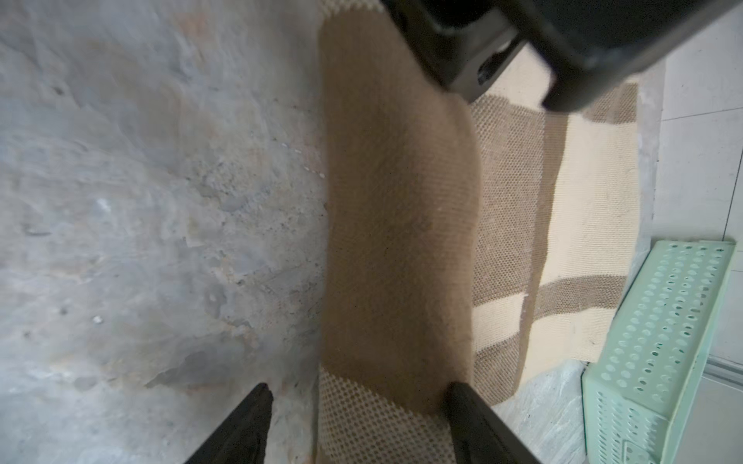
**Question:** How far past the fingertips, in the pointing direction, is the basket at (x=641, y=384)?
**Answer:** 14 cm

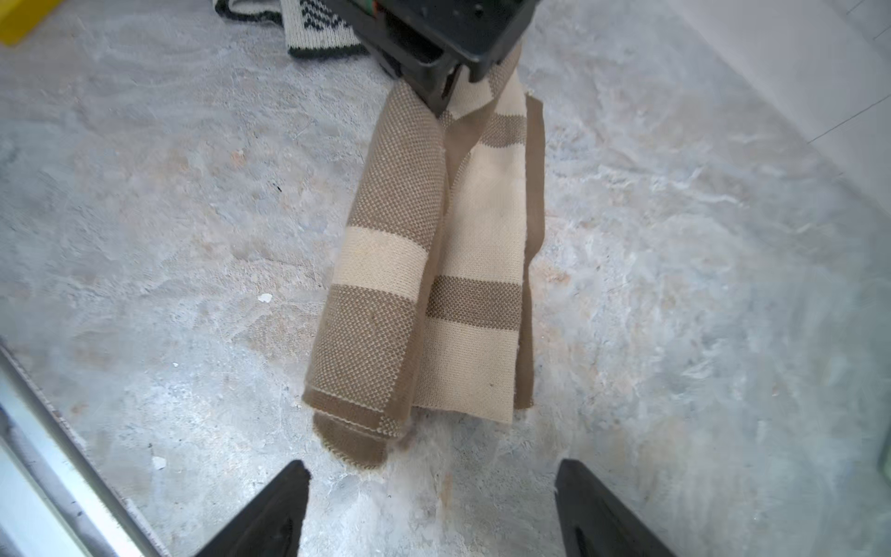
**Question:** How far past the fingertips, in the pointing direction, is the tan scarf at (x=459, y=207)?
**Answer:** 20 cm

